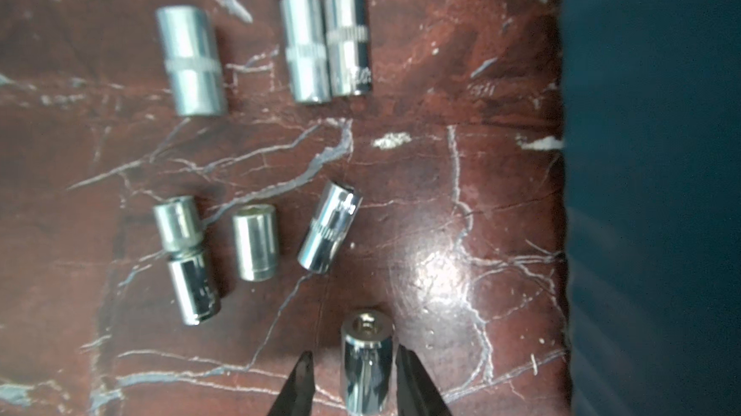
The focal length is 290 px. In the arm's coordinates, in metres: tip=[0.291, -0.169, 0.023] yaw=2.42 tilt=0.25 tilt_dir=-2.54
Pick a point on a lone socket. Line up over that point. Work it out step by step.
Lone socket: at (367, 371)
Going straight down, the gripper lands at: (357, 363)
Error right in the image ≈ 0.002 m
Error up in the image ≈ 0.003 m
Image right, in the arm's axes = (cos(yaw), sin(yaw)) = (cos(2.42), sin(2.42)) = (-0.751, 0.661)
Image up, in the arm's axes = (-sin(yaw), cos(yaw)) = (-0.661, -0.751)
Move = error right × image right + error up × image up = 0.002 × (-0.751, 0.661) + 0.003 × (-0.661, -0.751) = (-0.003, -0.001) m
New position = tip + move = (0.291, -0.169) + (-0.003, -0.001) = (0.288, -0.170) m
Distance to move = √((-0.003)² + (-0.001)²) = 0.003 m
Already lined up (within 0.02 m)? 0.003 < 0.02, so yes
